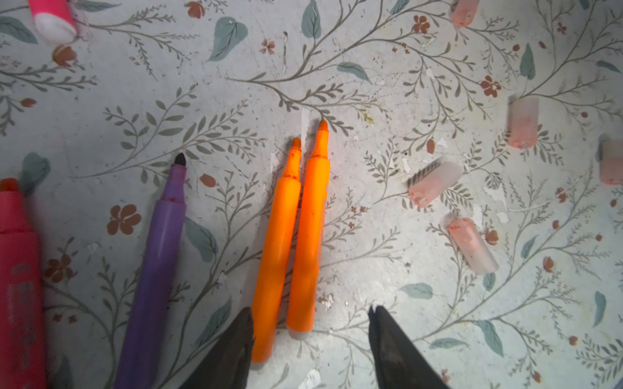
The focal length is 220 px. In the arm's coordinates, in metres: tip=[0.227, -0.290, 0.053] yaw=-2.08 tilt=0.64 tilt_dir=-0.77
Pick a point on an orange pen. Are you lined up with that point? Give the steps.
Orange pen: pixel (301, 310)
Going straight down, the gripper lands at: (300, 300)
Offset right in the image ~ 0.001 m
Offset up in the image ~ -0.004 m
Image right, in the arm's axes = (cos(yaw), sin(yaw)) = (cos(-2.08), sin(-2.08)) = (-0.487, -0.873)
Image up, in the arm's axes = (-sin(yaw), cos(yaw)) = (0.873, -0.487)
Move = offset right * image right + offset up * image up = 0.001 * (-0.487, -0.873) + (-0.004) * (0.873, -0.487) = (-0.004, 0.001) m
Goal = tip + move = (0.227, -0.290) + (-0.004, 0.001) = (0.223, -0.289) m
Distance to move = sqrt((-0.004)**2 + 0.001**2) = 0.004 m
Lined up (within 0.02 m)? 0.004 < 0.02, so yes
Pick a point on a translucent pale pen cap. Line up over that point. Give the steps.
Translucent pale pen cap: pixel (464, 232)
Going straight down, the gripper lands at: (300, 300)
Offset right in the image ~ 0.113 m
Offset up in the image ~ 0.034 m
Image right, in the arm's axes = (cos(yaw), sin(yaw)) = (cos(-2.08), sin(-2.08)) = (-0.487, -0.873)
Image up, in the arm's axes = (-sin(yaw), cos(yaw)) = (0.873, -0.487)
Move = offset right * image right + offset up * image up = 0.113 * (-0.487, -0.873) + 0.034 * (0.873, -0.487) = (-0.025, -0.115) m
Goal = tip + move = (0.227, -0.290) + (-0.025, -0.115) = (0.202, -0.405) m
Distance to move = sqrt((-0.025)**2 + (-0.115)**2) = 0.118 m
Already lined up (within 0.02 m)? 0.118 >= 0.02, so no
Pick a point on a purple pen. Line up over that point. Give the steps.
Purple pen: pixel (148, 313)
Going straight down, the gripper lands at: (300, 300)
Offset right in the image ~ -0.076 m
Offset up in the image ~ -0.003 m
Image right, in the arm's axes = (cos(yaw), sin(yaw)) = (cos(-2.08), sin(-2.08)) = (-0.487, -0.873)
Image up, in the arm's axes = (-sin(yaw), cos(yaw)) = (0.873, -0.487)
Move = offset right * image right + offset up * image up = -0.076 * (-0.487, -0.873) + (-0.003) * (0.873, -0.487) = (0.034, 0.068) m
Goal = tip + move = (0.227, -0.290) + (0.034, 0.068) = (0.261, -0.222) m
Distance to move = sqrt(0.034**2 + 0.068**2) = 0.076 m
Already lined up (within 0.02 m)? 0.076 >= 0.02, so no
